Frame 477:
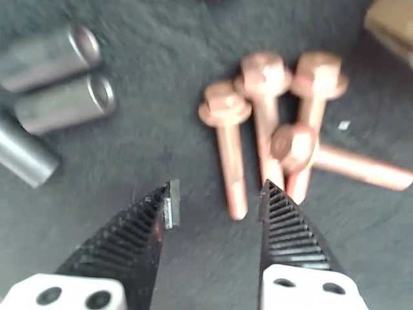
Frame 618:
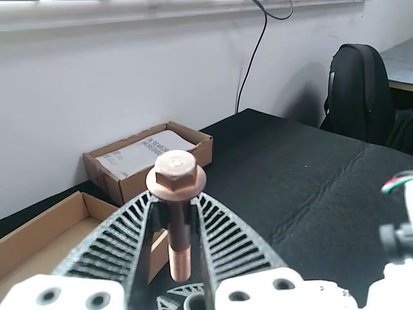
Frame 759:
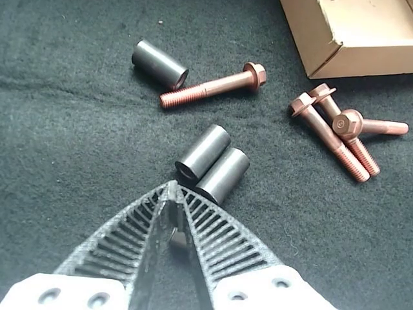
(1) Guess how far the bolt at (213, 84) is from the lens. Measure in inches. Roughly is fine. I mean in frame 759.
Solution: Roughly 7 inches from the viewpoint.
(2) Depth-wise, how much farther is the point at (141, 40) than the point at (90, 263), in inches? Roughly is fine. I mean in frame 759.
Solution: Depth difference is 5 inches.
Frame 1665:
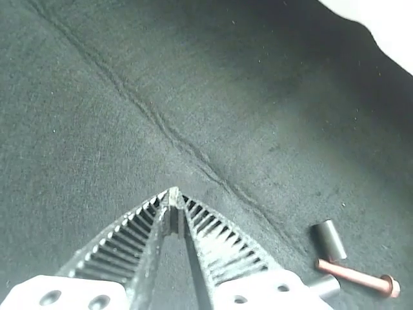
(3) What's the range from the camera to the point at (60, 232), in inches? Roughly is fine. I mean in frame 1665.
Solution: It's about 8 inches away.
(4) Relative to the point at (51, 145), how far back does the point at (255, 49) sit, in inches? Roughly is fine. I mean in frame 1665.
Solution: The gap is 2 inches.
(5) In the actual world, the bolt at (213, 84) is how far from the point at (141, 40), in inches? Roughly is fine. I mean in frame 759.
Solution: About 2 inches.
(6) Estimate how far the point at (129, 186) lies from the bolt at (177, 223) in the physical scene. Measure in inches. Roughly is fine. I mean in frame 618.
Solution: approx 12 inches
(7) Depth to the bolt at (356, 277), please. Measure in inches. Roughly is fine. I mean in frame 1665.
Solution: Roughly 9 inches from the viewpoint.
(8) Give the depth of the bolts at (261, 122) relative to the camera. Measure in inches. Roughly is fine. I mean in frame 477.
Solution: 5 inches.
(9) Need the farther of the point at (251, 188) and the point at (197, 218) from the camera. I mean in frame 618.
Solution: Probably the point at (251, 188).
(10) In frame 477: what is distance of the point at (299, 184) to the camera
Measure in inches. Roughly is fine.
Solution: It's 6 inches away.
